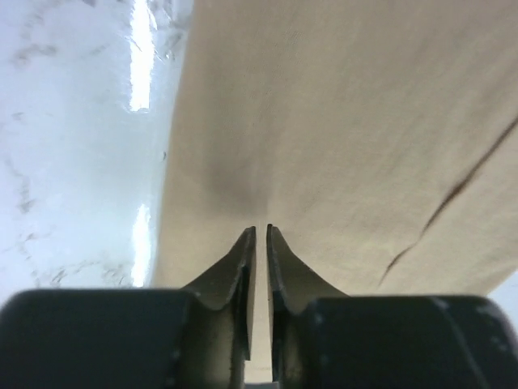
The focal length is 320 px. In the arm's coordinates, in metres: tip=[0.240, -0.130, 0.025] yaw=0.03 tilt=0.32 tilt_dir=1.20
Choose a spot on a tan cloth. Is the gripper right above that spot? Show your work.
Tan cloth: at (340, 121)
Where the gripper would land: (255, 211)
Gap right in the image ~ 0.039 m
Gap up in the image ~ 0.047 m
Image right, in the arm's axes = (cos(yaw), sin(yaw)) = (cos(0.03), sin(0.03)) = (1.000, 0.030)
Image up, in the arm's axes = (-sin(yaw), cos(yaw)) = (-0.030, 1.000)
Move = gap right * image right + gap up * image up = 0.039 * (1.000, 0.030) + 0.047 * (-0.030, 1.000) = (0.038, 0.048) m
New position = tip + move = (0.240, -0.130) + (0.038, 0.048) = (0.278, -0.082) m
Length of the move = sqrt(0.038**2 + 0.048**2) = 0.061 m
Lined up (within 0.02 m)? 0.061 >= 0.02, so no
